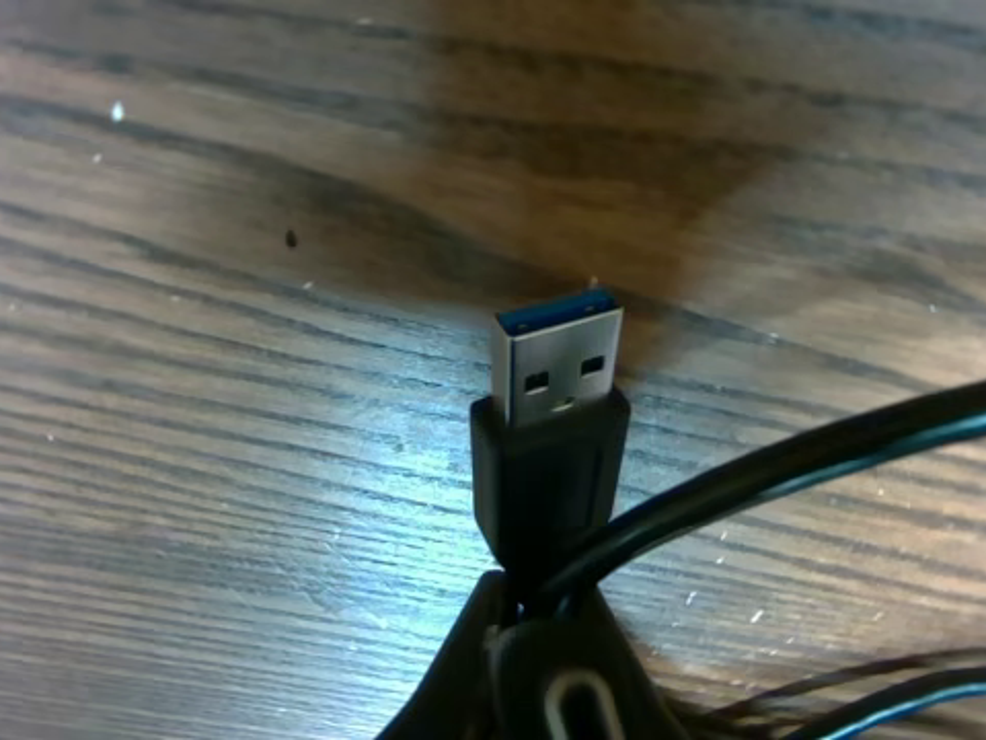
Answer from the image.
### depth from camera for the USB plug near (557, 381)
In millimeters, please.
about 78 mm

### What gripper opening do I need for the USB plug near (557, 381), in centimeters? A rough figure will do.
about 2 cm

